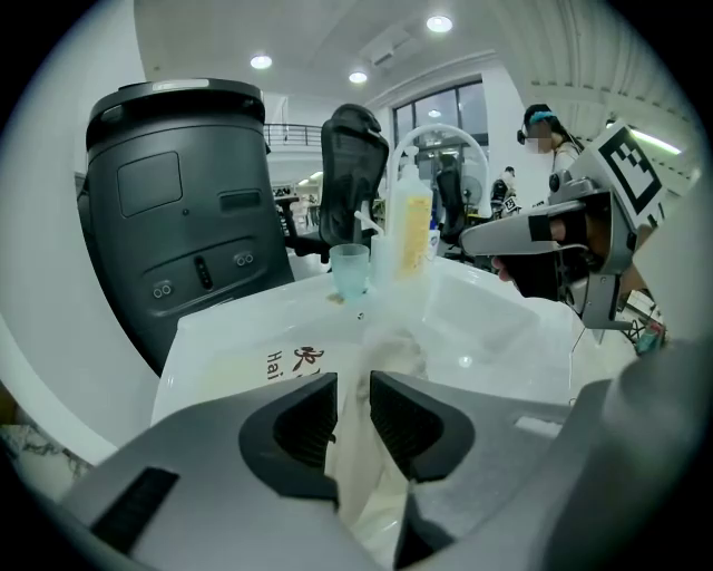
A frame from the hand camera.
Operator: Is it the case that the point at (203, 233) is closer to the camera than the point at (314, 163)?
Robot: yes
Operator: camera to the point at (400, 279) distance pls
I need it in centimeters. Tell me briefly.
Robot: About 40.5 cm from the camera.
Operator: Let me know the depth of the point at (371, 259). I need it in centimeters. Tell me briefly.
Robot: Approximately 37.9 cm.
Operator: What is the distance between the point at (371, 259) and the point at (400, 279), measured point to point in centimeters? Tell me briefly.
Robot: About 9.0 cm.
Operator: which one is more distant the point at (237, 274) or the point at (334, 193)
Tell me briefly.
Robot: Probably the point at (334, 193).
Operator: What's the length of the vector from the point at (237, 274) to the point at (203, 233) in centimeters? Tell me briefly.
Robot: approx 14.4 cm
